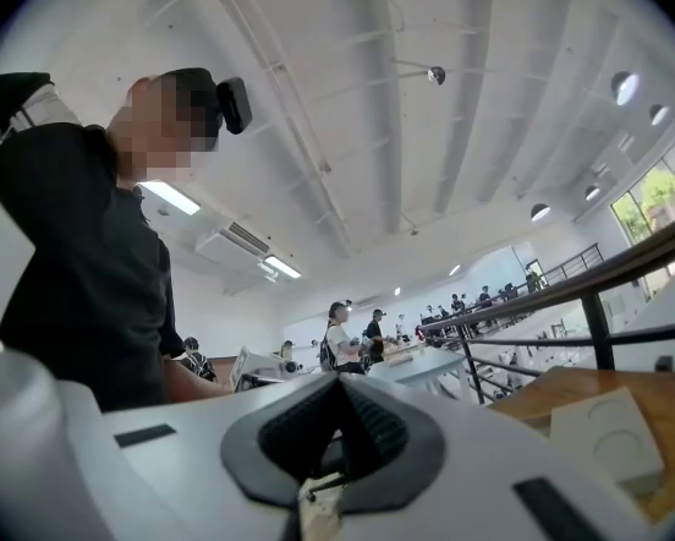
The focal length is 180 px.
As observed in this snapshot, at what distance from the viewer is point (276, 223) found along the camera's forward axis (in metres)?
3.307

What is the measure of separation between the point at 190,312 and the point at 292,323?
113.35 inches

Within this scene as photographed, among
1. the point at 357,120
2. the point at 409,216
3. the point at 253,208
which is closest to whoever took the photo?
the point at 357,120

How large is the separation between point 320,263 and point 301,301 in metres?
1.235

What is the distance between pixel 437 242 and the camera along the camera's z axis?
4525 millimetres

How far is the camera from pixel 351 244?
4.674 m

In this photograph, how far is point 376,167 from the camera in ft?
9.747

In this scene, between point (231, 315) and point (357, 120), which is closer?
point (357, 120)

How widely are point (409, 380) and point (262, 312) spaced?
4341 mm

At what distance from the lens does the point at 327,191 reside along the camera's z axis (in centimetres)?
279.7

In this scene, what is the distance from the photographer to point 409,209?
4.386m

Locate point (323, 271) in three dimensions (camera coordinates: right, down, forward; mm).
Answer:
(-403, 15, 5238)

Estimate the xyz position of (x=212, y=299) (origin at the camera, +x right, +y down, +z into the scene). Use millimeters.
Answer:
(-2548, 547, 3335)

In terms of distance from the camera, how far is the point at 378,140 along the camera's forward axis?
2507 mm

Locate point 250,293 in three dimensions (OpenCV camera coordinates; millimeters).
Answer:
(-2271, 564, 4535)

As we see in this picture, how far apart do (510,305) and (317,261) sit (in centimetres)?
445.4

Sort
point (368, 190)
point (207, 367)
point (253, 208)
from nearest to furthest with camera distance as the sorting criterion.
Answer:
point (207, 367)
point (253, 208)
point (368, 190)

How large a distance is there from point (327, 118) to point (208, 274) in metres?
3.542

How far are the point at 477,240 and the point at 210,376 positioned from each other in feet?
20.091

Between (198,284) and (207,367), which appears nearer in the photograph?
(207,367)

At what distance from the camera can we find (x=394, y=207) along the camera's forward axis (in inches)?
157.60

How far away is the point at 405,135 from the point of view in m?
2.296

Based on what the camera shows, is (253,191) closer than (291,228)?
Yes
